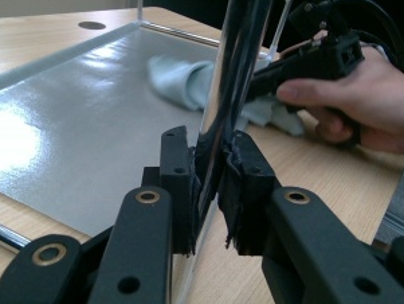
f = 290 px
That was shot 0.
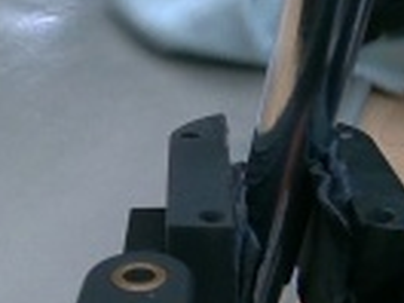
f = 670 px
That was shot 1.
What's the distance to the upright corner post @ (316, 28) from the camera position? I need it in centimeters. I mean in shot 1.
Around 8.4 cm.
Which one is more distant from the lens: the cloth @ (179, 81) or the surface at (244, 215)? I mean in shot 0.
The cloth @ (179, 81) is the more distant one.
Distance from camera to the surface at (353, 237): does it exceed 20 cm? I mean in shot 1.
No
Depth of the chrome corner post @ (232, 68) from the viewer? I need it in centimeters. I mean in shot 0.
I'd estimate 8.2 cm.
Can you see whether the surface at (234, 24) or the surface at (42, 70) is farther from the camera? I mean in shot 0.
My answer is the surface at (42, 70).
